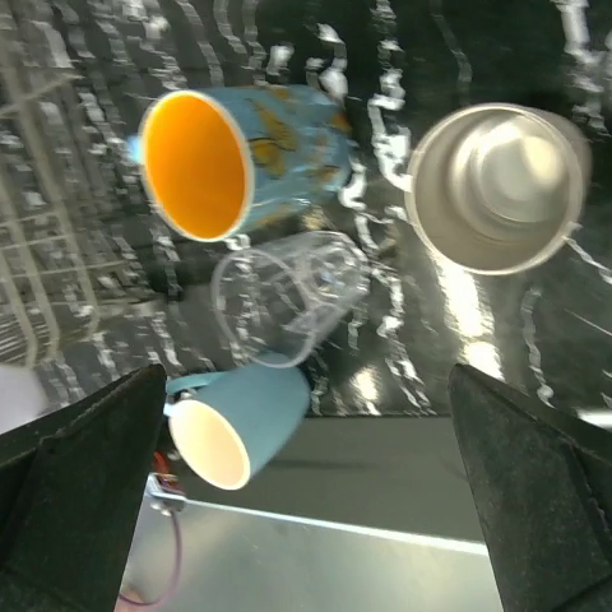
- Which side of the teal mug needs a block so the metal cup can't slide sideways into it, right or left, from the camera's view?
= right
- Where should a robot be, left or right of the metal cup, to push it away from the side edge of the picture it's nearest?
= right
